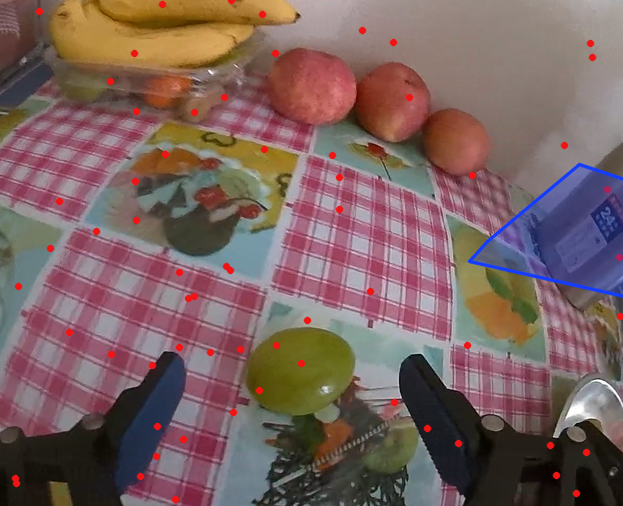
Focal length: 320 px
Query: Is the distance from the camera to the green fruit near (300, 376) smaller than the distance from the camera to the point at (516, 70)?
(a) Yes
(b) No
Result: (a)
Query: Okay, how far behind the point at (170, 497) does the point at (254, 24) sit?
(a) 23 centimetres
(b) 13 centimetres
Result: (b)
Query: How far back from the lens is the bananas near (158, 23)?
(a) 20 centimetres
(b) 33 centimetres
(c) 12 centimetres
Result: (a)
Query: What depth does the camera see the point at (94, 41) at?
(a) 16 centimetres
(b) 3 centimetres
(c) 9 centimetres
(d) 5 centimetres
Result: (a)
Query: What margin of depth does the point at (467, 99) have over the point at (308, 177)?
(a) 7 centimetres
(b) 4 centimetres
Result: (a)
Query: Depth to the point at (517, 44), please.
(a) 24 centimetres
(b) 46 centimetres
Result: (a)
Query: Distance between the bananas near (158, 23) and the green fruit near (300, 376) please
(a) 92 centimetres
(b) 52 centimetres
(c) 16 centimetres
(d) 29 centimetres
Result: (d)
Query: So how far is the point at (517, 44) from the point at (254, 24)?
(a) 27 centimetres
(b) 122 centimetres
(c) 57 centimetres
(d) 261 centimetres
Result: (a)
